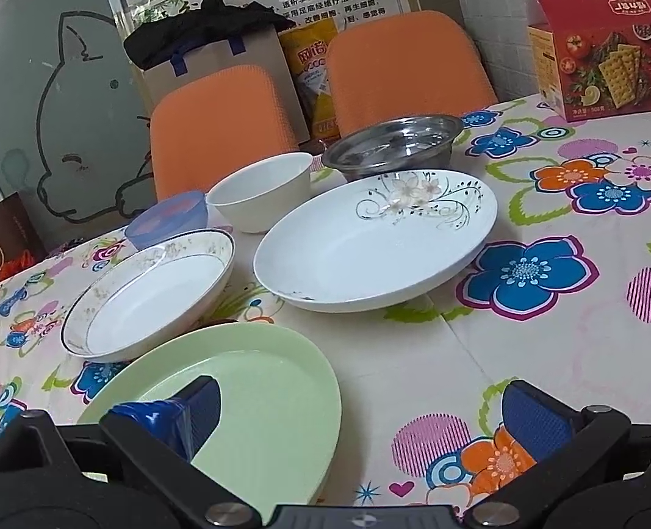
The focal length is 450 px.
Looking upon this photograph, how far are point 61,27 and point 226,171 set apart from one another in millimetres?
1012

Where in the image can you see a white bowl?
(260, 189)

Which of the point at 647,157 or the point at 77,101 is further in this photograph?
the point at 77,101

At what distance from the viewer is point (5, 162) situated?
150.9 centimetres

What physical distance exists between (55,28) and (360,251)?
161.5 centimetres

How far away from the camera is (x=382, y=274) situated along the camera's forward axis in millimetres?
319

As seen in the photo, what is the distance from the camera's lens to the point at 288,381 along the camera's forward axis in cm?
25.8

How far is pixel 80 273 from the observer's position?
0.551m

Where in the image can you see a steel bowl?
[394, 146]

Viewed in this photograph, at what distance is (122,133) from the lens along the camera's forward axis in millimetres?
1509

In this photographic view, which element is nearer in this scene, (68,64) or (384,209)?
(384,209)

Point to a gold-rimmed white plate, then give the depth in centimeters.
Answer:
[153,293], 40.7 centimeters

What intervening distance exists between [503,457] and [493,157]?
1.127 ft

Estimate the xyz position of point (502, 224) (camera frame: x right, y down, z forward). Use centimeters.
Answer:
(13.3, -3.0, 32.5)

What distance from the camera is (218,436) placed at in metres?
0.236

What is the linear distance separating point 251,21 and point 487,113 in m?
0.870

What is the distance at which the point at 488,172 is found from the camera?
40.9 centimetres

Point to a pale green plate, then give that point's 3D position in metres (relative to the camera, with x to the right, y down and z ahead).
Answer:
(244, 403), at (-0.047, 0.080, 0.252)

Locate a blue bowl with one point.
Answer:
[165, 219]

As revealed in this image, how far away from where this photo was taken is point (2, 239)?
4.762 ft

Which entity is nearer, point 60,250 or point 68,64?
point 68,64

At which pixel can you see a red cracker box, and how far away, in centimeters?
(623, 49), 39.6 centimeters

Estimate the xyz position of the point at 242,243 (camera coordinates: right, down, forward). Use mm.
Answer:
(-82, -21, 447)
